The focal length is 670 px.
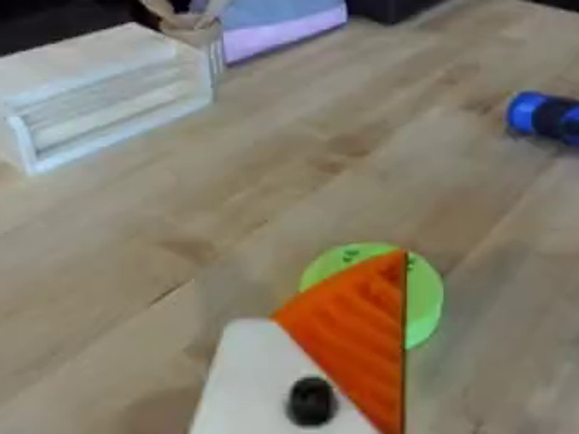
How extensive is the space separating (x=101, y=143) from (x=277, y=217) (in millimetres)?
185

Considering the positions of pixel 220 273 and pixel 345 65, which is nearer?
pixel 220 273

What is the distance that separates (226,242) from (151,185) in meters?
0.100

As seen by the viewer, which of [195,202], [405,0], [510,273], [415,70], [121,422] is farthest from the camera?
[405,0]

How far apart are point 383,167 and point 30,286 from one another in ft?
0.907

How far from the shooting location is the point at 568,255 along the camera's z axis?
0.447 m

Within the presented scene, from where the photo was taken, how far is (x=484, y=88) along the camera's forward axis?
26.88 inches

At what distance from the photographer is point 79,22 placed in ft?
9.455

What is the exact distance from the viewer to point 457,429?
334mm

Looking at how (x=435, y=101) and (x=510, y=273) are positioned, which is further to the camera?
(x=435, y=101)

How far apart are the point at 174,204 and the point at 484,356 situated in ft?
0.863

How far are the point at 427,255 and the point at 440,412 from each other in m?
0.137

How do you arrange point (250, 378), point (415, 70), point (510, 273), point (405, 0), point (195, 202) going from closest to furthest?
point (250, 378), point (510, 273), point (195, 202), point (415, 70), point (405, 0)

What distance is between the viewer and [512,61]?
744mm

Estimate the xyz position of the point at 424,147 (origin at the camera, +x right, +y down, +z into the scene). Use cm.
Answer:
(11.9, -6.2, 58.2)

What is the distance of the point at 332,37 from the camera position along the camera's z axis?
80.1 cm

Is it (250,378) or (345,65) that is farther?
(345,65)

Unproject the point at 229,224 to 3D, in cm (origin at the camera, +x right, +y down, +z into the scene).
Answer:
(-4.2, 0.6, 49.7)

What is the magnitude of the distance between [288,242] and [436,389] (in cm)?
16.2

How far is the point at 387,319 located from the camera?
165mm

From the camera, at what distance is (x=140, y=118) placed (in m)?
0.620

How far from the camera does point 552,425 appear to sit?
13.06 inches

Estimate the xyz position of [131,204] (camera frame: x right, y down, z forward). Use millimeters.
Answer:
(-116, -9, 525)
